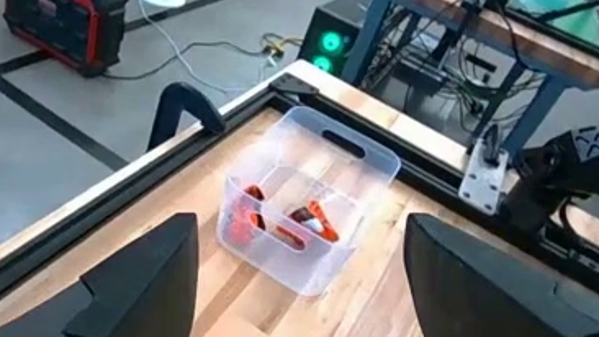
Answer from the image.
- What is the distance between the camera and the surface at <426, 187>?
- 71.3 centimeters from the camera.
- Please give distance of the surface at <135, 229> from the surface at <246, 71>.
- approx 224.7 centimeters
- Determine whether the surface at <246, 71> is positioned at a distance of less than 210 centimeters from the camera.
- No
